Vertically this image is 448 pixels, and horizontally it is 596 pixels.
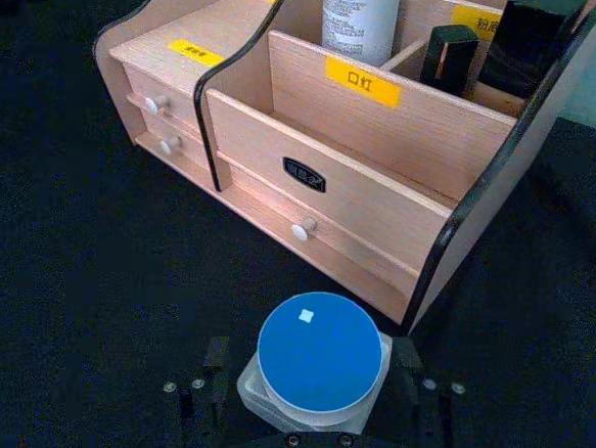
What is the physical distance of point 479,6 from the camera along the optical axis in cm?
22.2

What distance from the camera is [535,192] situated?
0.297 meters

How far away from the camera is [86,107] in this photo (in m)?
0.391

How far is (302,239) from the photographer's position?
257mm

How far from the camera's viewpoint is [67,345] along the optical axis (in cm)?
23.5

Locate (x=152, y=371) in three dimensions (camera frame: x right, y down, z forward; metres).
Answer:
(-0.081, 0.083, 0.224)

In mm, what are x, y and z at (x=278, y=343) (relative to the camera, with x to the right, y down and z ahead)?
(-8, 50, 170)

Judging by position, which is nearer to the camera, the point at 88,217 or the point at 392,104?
the point at 392,104

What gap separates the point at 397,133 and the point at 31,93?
387 millimetres

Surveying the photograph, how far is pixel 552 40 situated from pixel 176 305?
0.785ft

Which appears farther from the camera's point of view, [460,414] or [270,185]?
[270,185]

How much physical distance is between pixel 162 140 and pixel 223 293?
0.156m

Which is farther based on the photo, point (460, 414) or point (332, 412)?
point (332, 412)

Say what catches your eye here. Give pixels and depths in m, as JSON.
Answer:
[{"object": "round blue lid", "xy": [320, 355], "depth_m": 0.166}, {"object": "tiered storage box", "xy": [376, 191], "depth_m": 0.191}, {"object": "facial cleanser", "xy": [348, 12], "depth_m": 0.224}]

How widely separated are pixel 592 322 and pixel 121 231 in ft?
1.005

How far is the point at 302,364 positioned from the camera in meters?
0.164

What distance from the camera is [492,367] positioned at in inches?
8.56

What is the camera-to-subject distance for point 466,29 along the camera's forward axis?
21.1 centimetres
